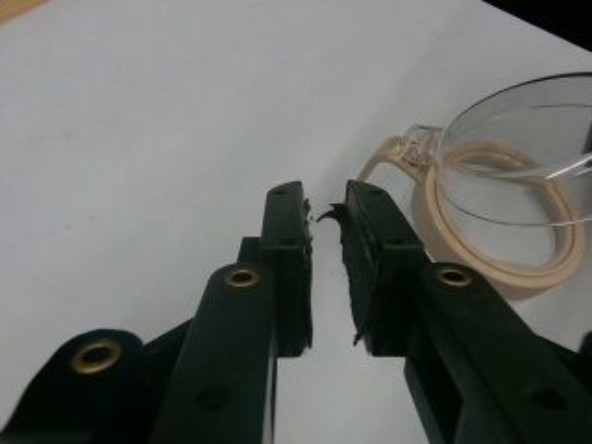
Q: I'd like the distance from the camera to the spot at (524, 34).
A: 45.0 centimeters.
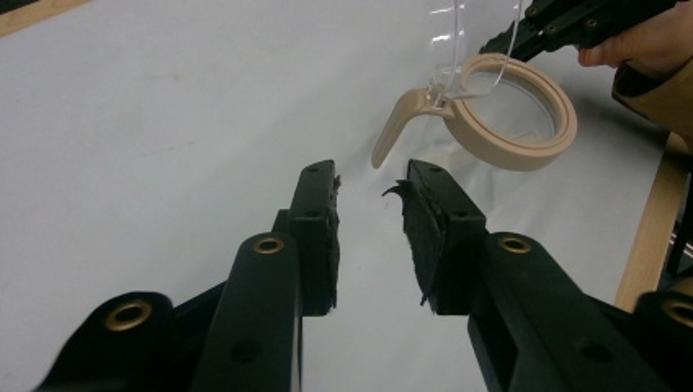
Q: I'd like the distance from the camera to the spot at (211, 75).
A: 30.0 centimeters.
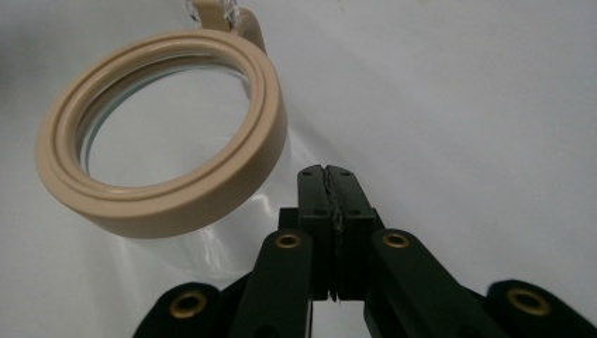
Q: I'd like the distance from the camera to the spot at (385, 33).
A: 24.8 centimeters.
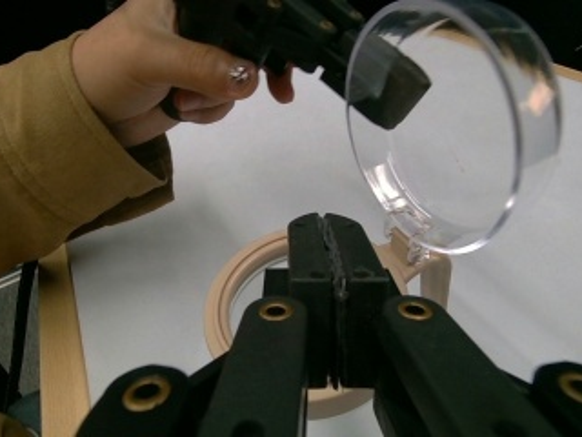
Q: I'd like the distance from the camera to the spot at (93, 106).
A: 20.5 centimeters.
